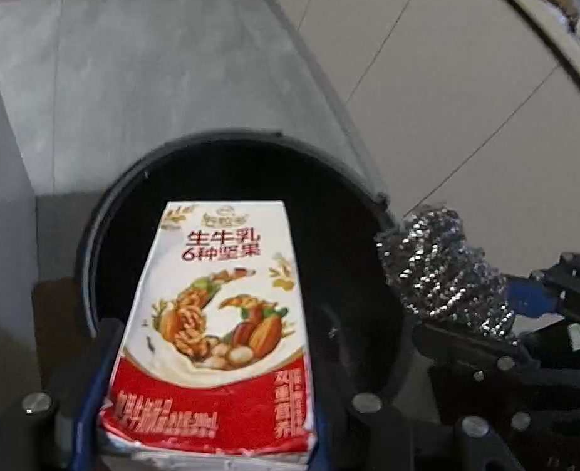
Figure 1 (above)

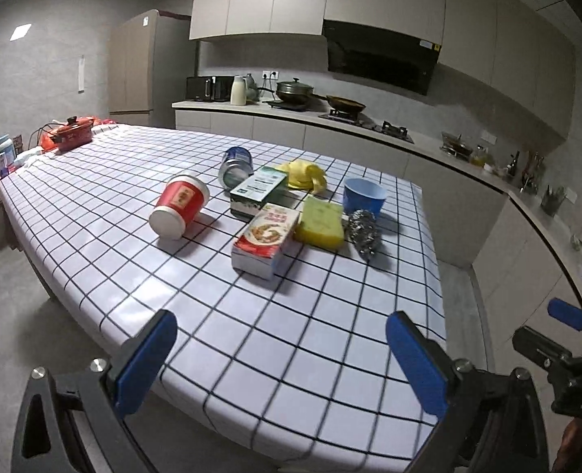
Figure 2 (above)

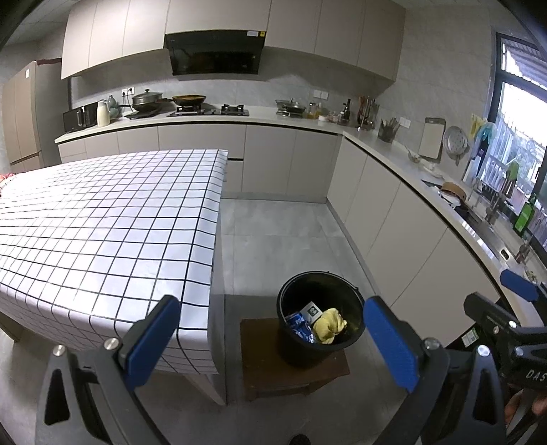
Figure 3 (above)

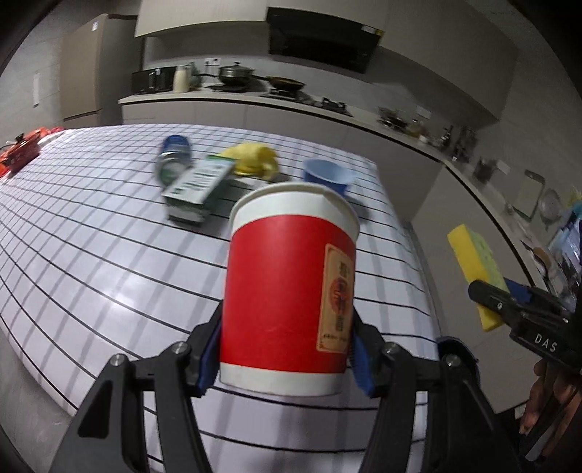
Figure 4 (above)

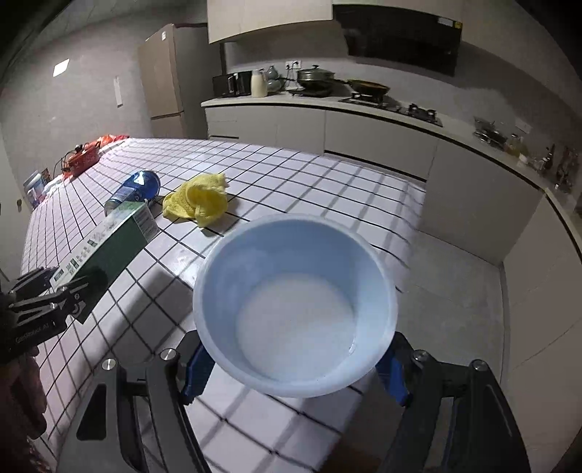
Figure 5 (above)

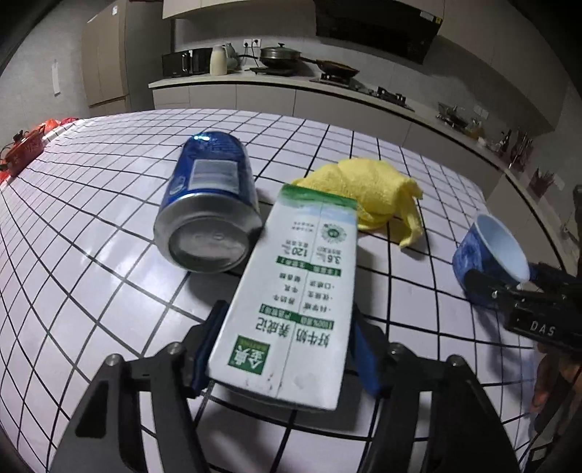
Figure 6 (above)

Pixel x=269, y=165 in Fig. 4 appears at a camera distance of 34.2 centimeters.
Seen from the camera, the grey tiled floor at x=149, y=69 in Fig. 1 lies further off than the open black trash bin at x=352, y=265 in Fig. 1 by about 82.3 centimeters.
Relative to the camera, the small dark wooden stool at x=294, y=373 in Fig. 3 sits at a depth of 55.3 centimeters.
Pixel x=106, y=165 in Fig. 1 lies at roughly 94.6 centimeters from the camera.
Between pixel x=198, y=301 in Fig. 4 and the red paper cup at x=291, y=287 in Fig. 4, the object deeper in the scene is pixel x=198, y=301 in Fig. 4.
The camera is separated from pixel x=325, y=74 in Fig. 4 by 151.1 centimeters.
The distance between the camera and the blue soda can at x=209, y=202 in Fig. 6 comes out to 10.7 centimeters.
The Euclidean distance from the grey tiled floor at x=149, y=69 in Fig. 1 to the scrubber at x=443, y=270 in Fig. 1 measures 126.8 centimeters.
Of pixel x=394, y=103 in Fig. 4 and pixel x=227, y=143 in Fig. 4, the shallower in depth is pixel x=227, y=143 in Fig. 4.
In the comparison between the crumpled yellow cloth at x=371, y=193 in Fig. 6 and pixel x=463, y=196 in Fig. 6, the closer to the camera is the crumpled yellow cloth at x=371, y=193 in Fig. 6.
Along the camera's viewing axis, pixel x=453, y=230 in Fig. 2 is 163.7 centimeters out.
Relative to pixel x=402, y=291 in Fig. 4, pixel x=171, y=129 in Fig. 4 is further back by 26.2 centimeters.
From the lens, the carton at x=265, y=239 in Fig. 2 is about 28.5 centimeters away.
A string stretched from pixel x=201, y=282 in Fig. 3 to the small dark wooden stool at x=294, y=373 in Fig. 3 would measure 49.0 centimeters.
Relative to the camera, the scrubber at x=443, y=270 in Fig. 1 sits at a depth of 15.1 centimeters.
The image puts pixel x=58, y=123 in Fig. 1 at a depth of 94.4 centimeters.
